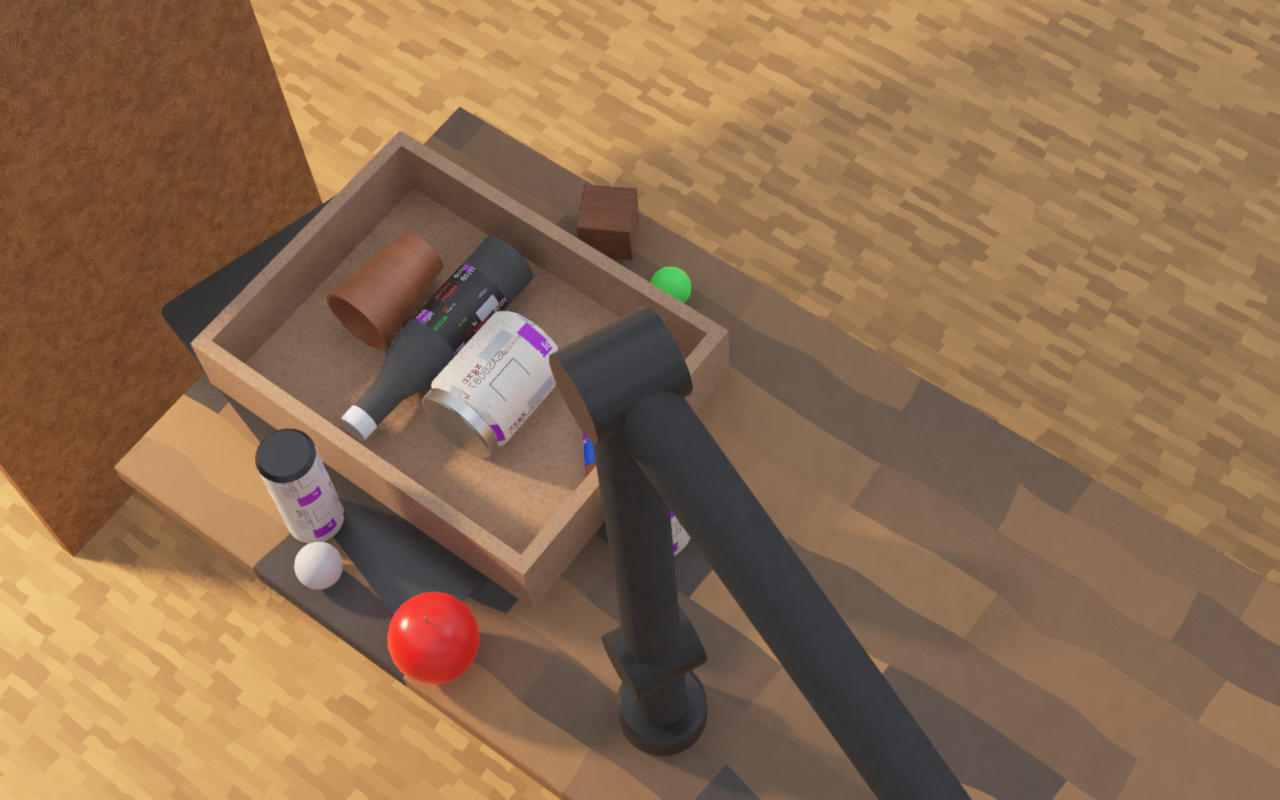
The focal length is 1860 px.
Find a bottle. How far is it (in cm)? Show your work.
Position in the image: (441, 330)
Edge pixels: (348, 431), (516, 250)
Size in the image = √((516 - 348)² + (431 - 250)²) = 247 px
True size ≈ 23.7 cm
Depth = focal length · true size / size in the image = 1860 · 23.7 / 247 = 178.5 cm
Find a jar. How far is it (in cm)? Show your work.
Position in the image: (492, 384)
Edge pixels: (447, 436), (542, 330)
Size in the image = √((542 - 447)² + (436 - 330)²) = 142 px
True size ≈ 13.2 cm
Depth = focal length · true size / size in the image = 1860 · 13.2 / 142 = 172.9 cm
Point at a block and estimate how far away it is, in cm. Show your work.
Position in the image: (609, 220)
Edge pixels: (604, 254), (611, 186)
Size in the image = √((611 - 604)² + (254 - 186)²) = 68 px
True size ≈ 6.7 cm
Depth = focal length · true size / size in the image = 1860 · 6.7 / 68 = 183.3 cm
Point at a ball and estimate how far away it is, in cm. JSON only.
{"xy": [673, 282], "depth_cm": 178.0}
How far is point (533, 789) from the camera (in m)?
2.22
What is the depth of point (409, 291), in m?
1.77
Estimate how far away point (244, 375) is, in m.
1.71
